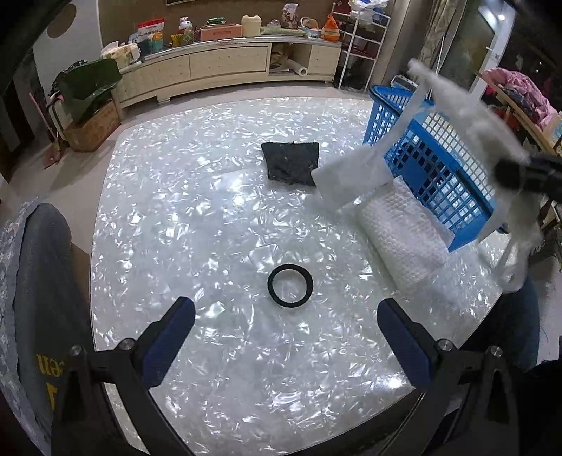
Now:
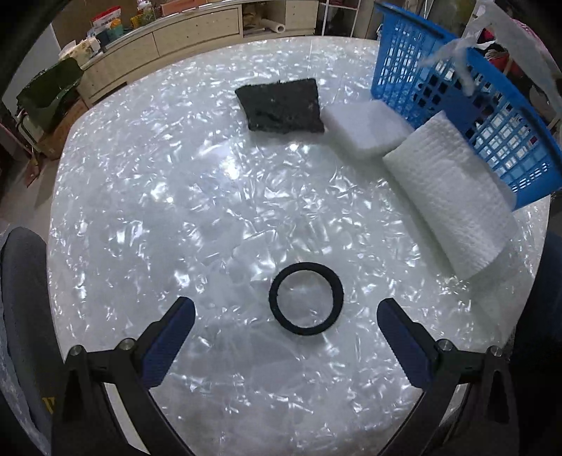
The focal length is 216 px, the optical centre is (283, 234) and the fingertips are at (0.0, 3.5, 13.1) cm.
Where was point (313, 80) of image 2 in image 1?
[317, 144]
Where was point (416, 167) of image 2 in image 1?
[373, 215]
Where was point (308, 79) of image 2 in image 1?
[314, 143]
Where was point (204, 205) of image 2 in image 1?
[234, 222]
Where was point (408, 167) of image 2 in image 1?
[367, 214]
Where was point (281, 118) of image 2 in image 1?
[290, 173]
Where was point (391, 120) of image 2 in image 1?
[362, 181]
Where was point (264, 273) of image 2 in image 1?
[266, 268]
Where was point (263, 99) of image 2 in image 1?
[280, 156]
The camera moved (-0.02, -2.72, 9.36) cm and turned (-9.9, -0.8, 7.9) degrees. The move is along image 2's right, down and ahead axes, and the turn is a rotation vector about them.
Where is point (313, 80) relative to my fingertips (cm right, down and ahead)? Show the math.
Match in image 1: (317, 144)
Lens distortion: too large to triangulate
Depth by eye ~ 20.2 cm
Right of the camera ~ 3.5 cm
Down from the camera ~ -18.0 cm
Offset = (right, down, depth) - fingertips = (3.5, -18.0, 20.2) - (0.0, 3.5, 13.1) = (3.5, -21.5, 7.1) cm
Between the fingers? no
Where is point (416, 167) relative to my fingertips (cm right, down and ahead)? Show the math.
Match in image 1: (373, 215)
Lens distortion: too large to triangulate
Depth by eye ~ 14.0 cm
Right of the camera ~ 10.4 cm
Down from the camera ~ -5.3 cm
Offset = (right, down, depth) - fingertips = (10.4, -5.3, 14.0) - (0.0, 3.5, 13.1) = (10.4, -8.8, 0.9) cm
Between the fingers? no
